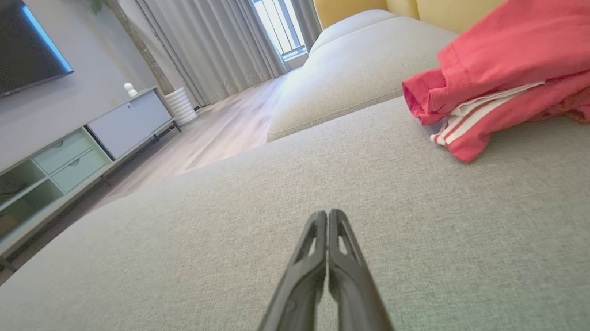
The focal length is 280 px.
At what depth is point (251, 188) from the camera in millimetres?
341

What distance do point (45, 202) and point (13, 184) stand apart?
0.636 ft

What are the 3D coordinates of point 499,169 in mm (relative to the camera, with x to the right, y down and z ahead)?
(157, 3, 203)

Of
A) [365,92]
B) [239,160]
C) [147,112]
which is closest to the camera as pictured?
[239,160]

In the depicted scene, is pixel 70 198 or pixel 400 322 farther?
pixel 70 198

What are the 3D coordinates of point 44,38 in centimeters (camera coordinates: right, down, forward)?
(-197.9, -100.4, 246.1)

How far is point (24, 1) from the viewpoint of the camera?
8.087ft

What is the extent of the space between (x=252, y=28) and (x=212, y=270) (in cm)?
380.3

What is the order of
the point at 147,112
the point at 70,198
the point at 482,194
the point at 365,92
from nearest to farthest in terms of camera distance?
the point at 482,194 → the point at 365,92 → the point at 70,198 → the point at 147,112

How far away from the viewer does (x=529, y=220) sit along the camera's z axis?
0.16 meters

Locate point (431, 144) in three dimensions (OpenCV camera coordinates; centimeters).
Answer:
(13.2, -2.1, 26.6)

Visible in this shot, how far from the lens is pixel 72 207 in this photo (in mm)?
2300

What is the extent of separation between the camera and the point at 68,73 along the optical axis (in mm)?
2575

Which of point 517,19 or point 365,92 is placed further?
point 365,92

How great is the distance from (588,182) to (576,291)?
8.6cm

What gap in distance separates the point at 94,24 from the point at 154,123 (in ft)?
3.85

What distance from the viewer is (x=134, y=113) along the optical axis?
267.7 centimetres

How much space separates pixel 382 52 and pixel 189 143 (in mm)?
2058

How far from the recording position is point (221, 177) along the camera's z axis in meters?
0.42

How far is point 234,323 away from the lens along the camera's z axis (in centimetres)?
19.2

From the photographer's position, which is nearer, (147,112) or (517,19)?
(517,19)

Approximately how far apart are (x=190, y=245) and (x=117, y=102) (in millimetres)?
3225

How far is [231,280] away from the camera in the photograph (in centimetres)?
22.6
